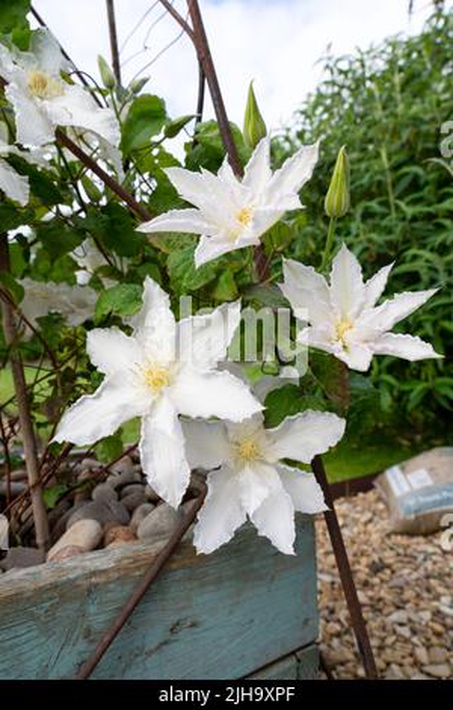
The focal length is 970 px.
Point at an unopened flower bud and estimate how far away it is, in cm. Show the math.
Position in the image: (338, 188)
Edges: (335, 216), (343, 145)
Size in the image = sqrt((343 - 335)**2 + (216 - 145)**2) = 71 px
Actual size ~ 5.0 cm
Distance from the camera = focal length * actual size / size in the image = 970 * 5.0 / 71 = 68.3 cm
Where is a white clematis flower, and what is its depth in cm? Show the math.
Position in the image: (160, 384)
Edges: (88, 444), (224, 305)
Size in the image = sqrt((224 - 88)**2 + (444 - 305)**2) = 194 px
Actual size ~ 13.1 cm
Distance from the camera = focal length * actual size / size in the image = 970 * 13.1 / 194 = 65.5 cm
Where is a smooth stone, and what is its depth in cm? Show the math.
Position in the image: (100, 514)
Edges: (70, 517), (127, 512)
Size in the image = sqrt((127 - 70)**2 + (517 - 512)**2) = 57 px
Actual size ~ 5.9 cm
Distance from the camera = focal length * actual size / size in the image = 970 * 5.9 / 57 = 100.4 cm
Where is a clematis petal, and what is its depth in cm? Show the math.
Position in the image: (165, 452)
Edges: (157, 399), (172, 506)
Size in the image = sqrt((172 - 157)**2 + (506 - 399)**2) = 108 px
Actual size ~ 7.1 cm
Distance from the camera = focal length * actual size / size in the image = 970 * 7.1 / 108 = 63.8 cm
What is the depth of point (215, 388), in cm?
63.9
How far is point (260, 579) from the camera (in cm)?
88.0
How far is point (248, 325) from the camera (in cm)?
69.9
